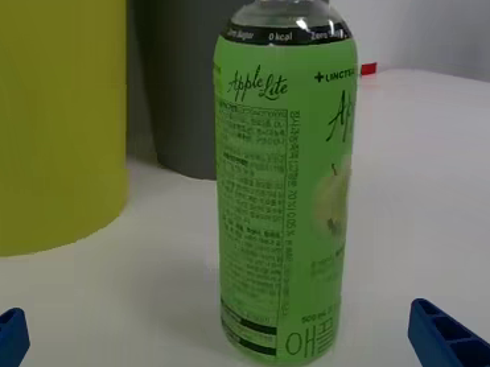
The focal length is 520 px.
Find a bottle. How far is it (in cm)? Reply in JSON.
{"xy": [284, 82], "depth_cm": 20.3}
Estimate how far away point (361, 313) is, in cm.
30.1
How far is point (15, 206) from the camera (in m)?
0.350
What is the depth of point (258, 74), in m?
0.204
